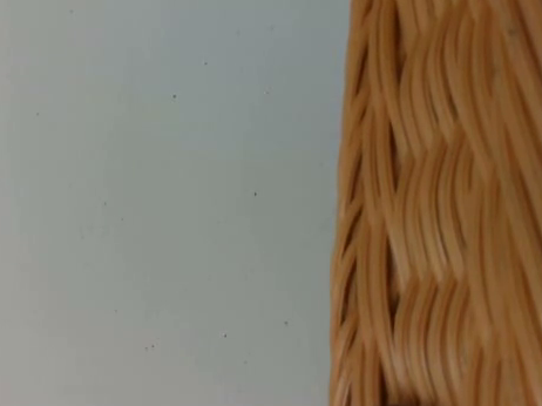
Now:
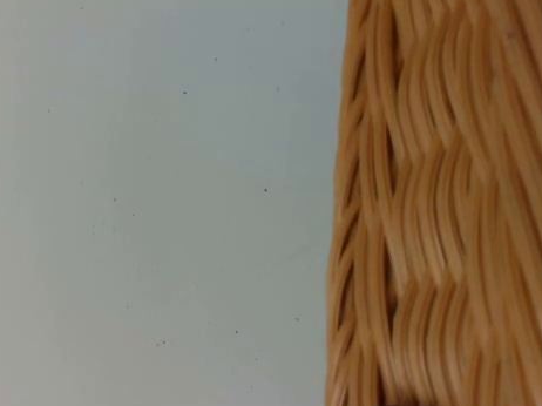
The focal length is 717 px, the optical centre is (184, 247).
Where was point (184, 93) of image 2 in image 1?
[175, 98]
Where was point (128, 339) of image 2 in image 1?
[118, 344]
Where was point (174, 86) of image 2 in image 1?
[164, 91]
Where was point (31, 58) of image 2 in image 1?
[22, 62]
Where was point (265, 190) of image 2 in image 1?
[255, 196]
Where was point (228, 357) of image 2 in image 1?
[217, 361]
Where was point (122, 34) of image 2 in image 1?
[113, 39]
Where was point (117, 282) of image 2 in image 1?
[108, 286]
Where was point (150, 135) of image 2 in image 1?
[141, 140]
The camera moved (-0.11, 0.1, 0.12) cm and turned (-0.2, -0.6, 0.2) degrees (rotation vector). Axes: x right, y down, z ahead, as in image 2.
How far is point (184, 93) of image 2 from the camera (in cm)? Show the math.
Same point in image 1: (175, 98)
Lens distortion: small
With the camera's turn undone = (175, 98) rotated by (0.2, 0.6, -0.2) degrees = (182, 95)
Parallax in x = 182 - 184 = -2 px, too small to triangulate
Estimated depth ≈ 29.9 cm
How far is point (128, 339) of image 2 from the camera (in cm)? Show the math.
Same point in image 1: (118, 344)
Lens distortion: small
With the camera's turn undone = (118, 344) rotated by (0.2, 0.6, -0.2) degrees = (126, 342)
Parallax in y = 342 - 339 = 3 px, too small to triangulate
Estimated depth ≈ 28.9 cm
